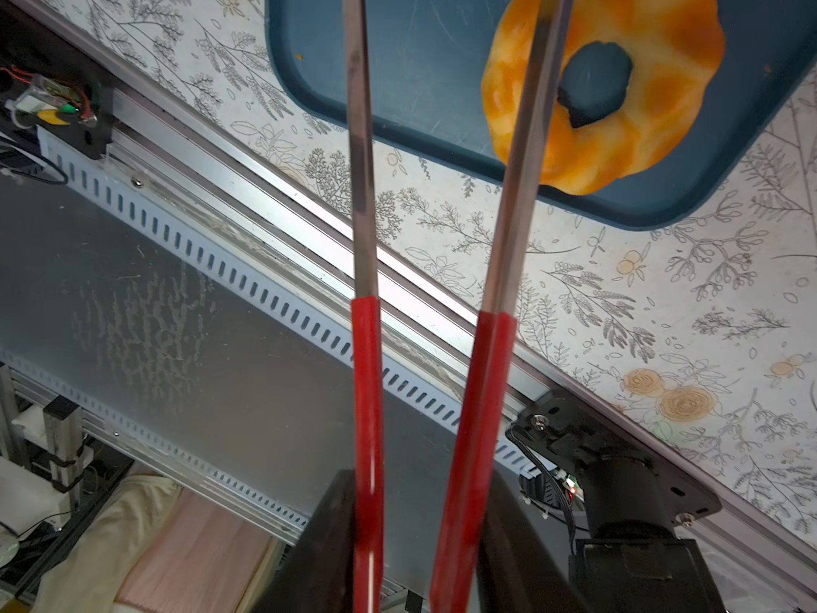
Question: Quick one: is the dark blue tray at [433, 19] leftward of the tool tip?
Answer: nope

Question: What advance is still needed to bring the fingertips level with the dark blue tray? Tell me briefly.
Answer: About 17.4 centimetres.

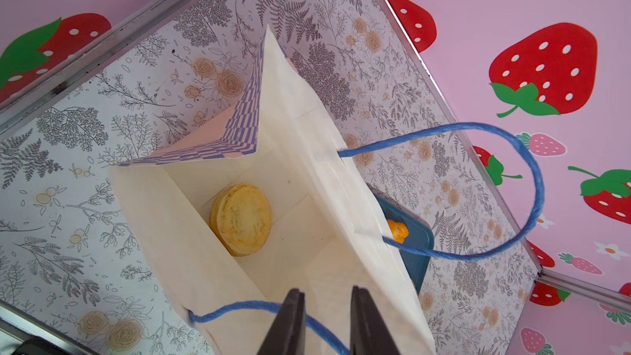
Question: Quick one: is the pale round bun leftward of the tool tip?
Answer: yep

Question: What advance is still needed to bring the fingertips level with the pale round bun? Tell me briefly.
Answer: About 22.6 centimetres.

